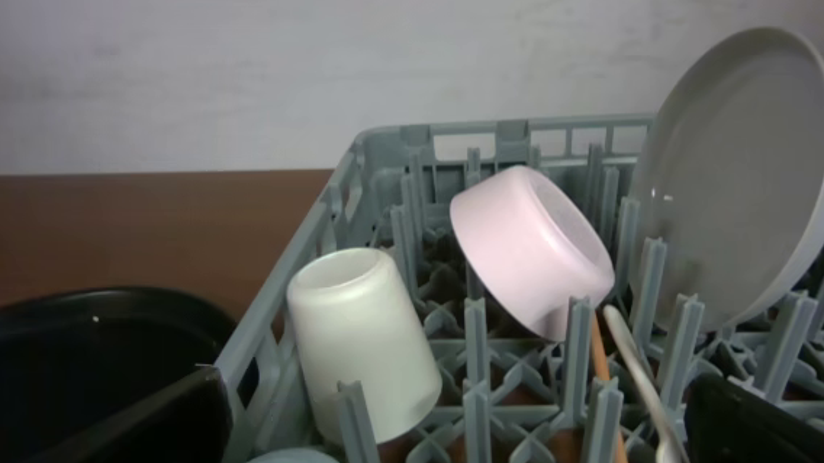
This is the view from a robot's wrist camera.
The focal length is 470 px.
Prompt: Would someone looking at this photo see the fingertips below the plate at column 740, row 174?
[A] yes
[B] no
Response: [A]

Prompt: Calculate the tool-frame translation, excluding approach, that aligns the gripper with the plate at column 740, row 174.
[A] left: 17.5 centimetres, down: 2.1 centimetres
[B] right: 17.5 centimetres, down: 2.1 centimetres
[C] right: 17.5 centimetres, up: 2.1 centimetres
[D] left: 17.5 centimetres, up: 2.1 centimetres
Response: [B]

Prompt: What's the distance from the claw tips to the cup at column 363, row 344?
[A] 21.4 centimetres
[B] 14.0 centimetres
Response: [B]

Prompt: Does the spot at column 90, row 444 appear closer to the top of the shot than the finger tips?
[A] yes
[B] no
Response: [B]

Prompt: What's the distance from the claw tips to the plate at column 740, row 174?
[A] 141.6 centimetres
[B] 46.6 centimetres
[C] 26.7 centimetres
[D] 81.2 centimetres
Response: [C]

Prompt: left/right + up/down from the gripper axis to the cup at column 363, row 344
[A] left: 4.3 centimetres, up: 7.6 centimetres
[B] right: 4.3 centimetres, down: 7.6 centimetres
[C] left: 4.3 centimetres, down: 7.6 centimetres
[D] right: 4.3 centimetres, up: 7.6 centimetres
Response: [C]

